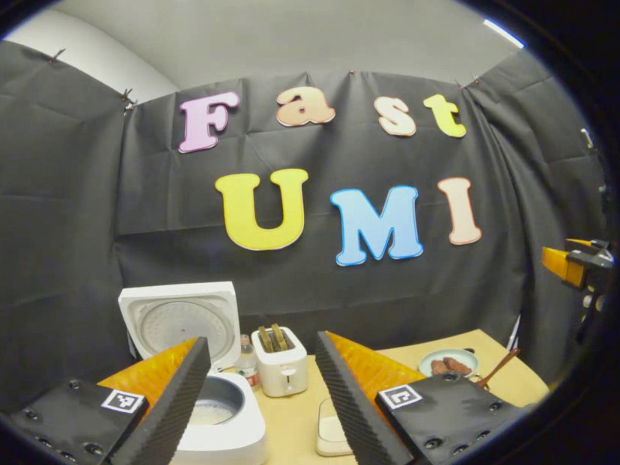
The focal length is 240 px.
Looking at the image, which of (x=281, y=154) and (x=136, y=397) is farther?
(x=281, y=154)

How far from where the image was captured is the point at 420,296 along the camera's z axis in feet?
3.016

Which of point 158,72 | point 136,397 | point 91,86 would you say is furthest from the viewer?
point 158,72

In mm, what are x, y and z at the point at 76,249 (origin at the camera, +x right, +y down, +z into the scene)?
(-921, 80, 609)

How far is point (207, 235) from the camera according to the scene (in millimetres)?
899

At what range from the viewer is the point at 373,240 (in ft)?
3.044

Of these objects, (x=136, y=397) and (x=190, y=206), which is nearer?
(x=136, y=397)

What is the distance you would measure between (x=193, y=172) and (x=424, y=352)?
126.7cm

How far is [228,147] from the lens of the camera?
94.8 centimetres

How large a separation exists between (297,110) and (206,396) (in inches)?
49.42

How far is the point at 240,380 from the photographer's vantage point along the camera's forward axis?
0.450m

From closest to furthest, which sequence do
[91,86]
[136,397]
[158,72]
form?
[136,397]
[91,86]
[158,72]

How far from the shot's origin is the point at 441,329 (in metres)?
0.916

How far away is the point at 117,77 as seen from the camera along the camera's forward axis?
1381 millimetres

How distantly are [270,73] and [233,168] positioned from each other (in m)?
0.684

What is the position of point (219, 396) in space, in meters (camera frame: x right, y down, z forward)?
(-0.198, 0.475, 0.437)

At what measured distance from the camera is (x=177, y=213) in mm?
900

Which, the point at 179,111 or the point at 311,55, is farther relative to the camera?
the point at 311,55

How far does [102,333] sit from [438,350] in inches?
53.67

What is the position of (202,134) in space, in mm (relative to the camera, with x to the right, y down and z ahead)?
(-483, -535, 956)

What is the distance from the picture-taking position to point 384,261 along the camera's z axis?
3.044 feet

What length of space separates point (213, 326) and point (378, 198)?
0.786 meters

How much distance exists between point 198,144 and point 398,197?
92.5cm
